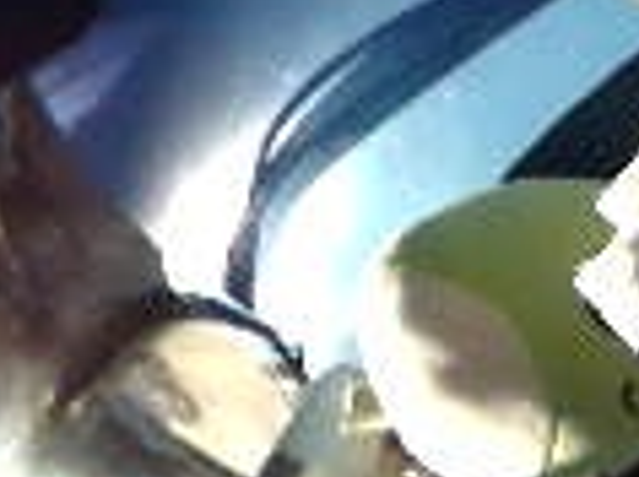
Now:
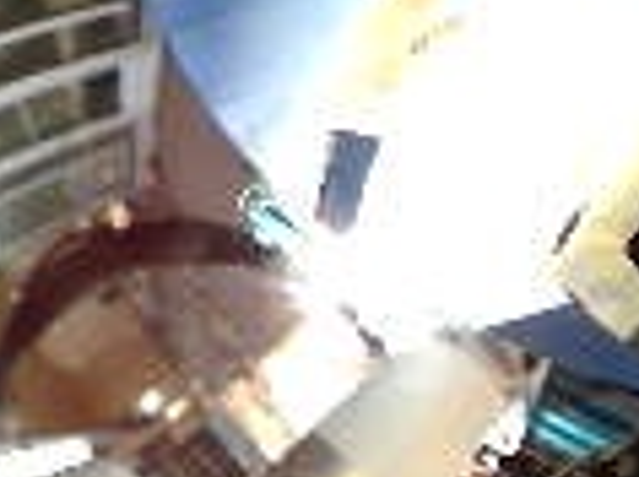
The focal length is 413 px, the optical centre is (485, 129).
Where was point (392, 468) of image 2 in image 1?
[333, 465]
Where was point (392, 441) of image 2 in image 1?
[329, 448]
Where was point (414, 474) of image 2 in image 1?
[347, 465]
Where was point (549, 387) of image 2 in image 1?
hidden
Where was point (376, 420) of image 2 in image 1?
[315, 436]
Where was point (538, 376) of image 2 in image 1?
hidden
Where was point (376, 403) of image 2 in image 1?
[312, 425]
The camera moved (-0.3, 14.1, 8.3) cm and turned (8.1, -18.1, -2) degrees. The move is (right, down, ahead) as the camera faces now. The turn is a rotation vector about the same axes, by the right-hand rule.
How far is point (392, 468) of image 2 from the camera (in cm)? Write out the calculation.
Match in image 1: (333, 465)
Lens distortion: too large to triangulate
Depth ≈ 19.2 cm
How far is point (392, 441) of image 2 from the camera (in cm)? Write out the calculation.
Match in image 1: (329, 448)
Lens distortion: too large to triangulate
Depth ≈ 20.3 cm
